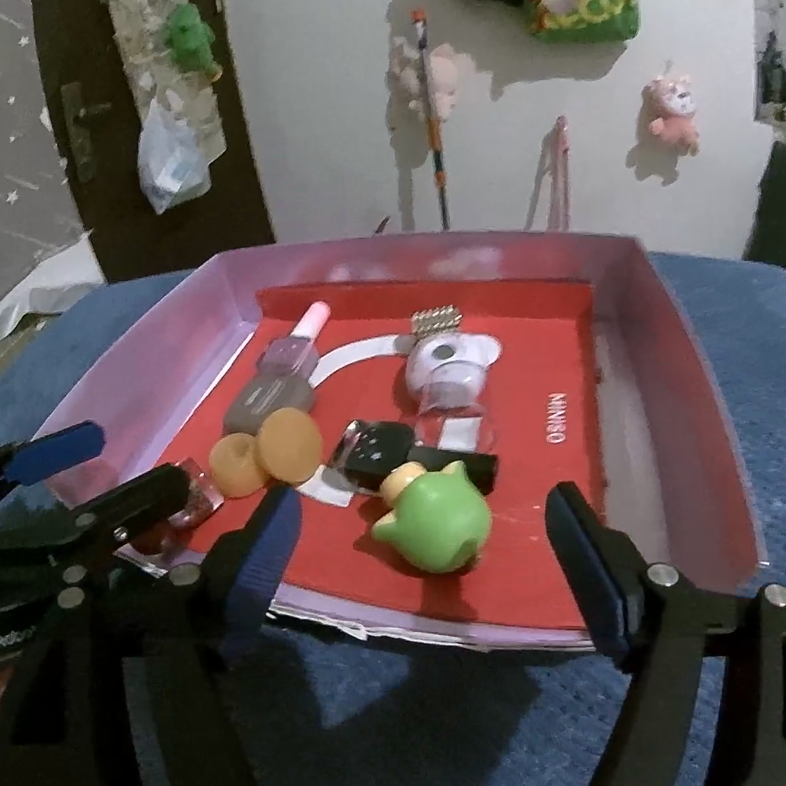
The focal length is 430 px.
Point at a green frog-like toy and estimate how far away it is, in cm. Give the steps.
Location: (438, 526)
Endpoints: (382, 517), (491, 517)
Apparent size = 491 - 382 = 109 px
True size: about 4.2 cm
Distance from the camera = focal length * true size / apparent size = 430 * 4.2 / 109 = 16.6 cm
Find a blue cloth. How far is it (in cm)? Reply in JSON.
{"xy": [340, 719], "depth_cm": 12.3}
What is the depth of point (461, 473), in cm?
17.3
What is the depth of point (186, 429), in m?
0.256
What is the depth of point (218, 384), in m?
0.291
